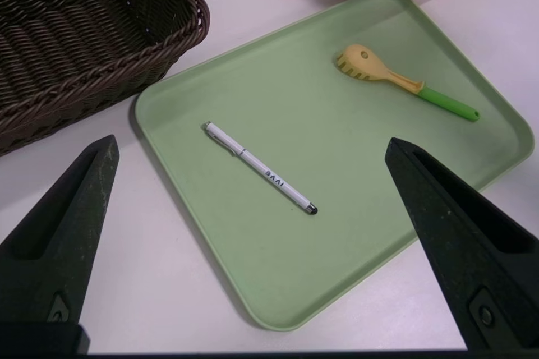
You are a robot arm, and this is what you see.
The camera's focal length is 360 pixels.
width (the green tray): 27.2 cm
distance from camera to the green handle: 40.8 cm
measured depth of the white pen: 35.8 cm
